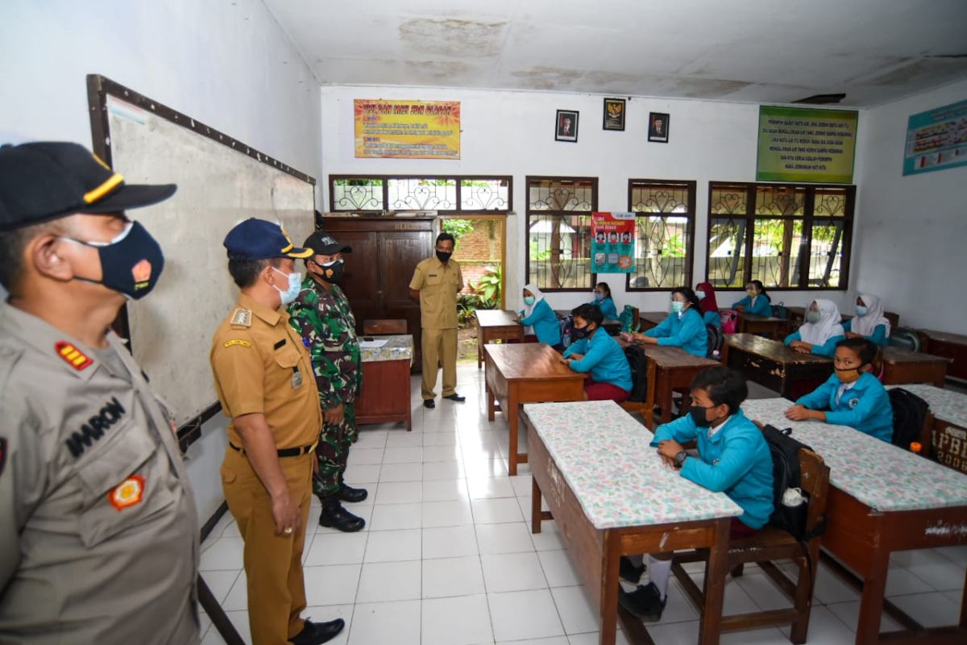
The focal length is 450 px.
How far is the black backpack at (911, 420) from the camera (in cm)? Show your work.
Edge pixels: (904, 388), (910, 450)
Actual span ≈ 33.1 cm
Span in the image = √((910 − 904)² + (450 − 388)²) = 62 px
Distance = focal length × actual span ÷ span in the image = 450 × 33.1 ÷ 62 = 240.2 cm
